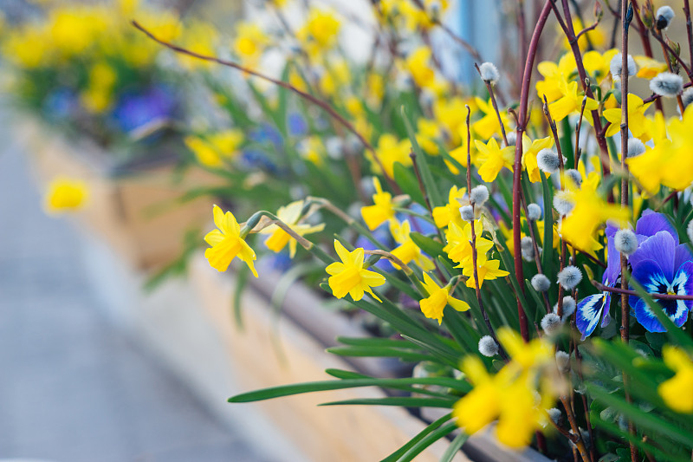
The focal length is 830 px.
Q: Do you think the yellow daffodil at (508, 392) or the blue and white pansy at (604, 299) is closer to the camera?
A: the yellow daffodil
Q: open gripper how much for the yellow daffodil at (508, 392)? A rough figure will do.
A: 5 centimetres
Q: how big is the blue and white pansy at (604, 299) lengthwise
A rough figure will do.
A: 8 centimetres
Q: Say which is nearer to the lens: the green leaf at (346, 384) or the reddish-brown branch at (277, 83).
A: the green leaf
Q: Straight-line distance, the wooden planter box at (124, 197) to the blue and white pansy at (604, 299)? A rough figure will do.
A: 128 centimetres
